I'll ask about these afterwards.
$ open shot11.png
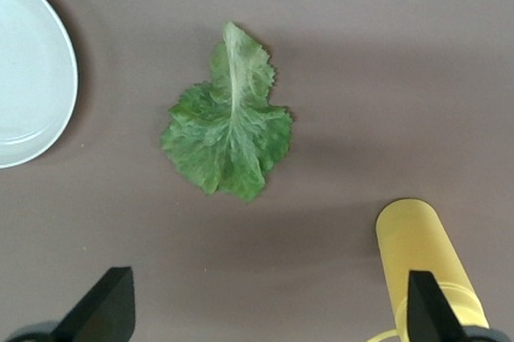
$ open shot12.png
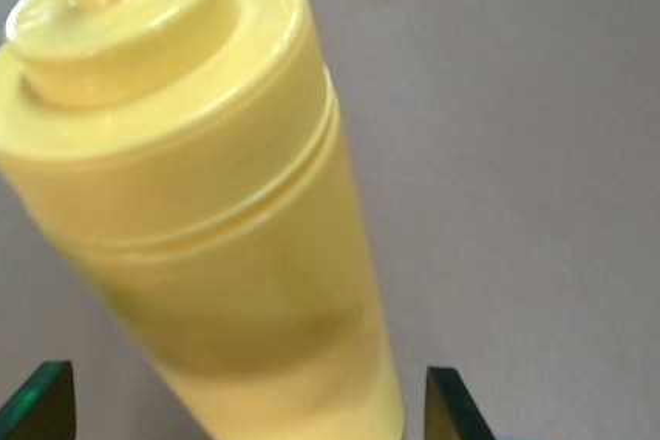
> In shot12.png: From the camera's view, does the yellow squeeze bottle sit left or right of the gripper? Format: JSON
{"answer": "left"}
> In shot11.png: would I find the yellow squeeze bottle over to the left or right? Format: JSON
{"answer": "right"}
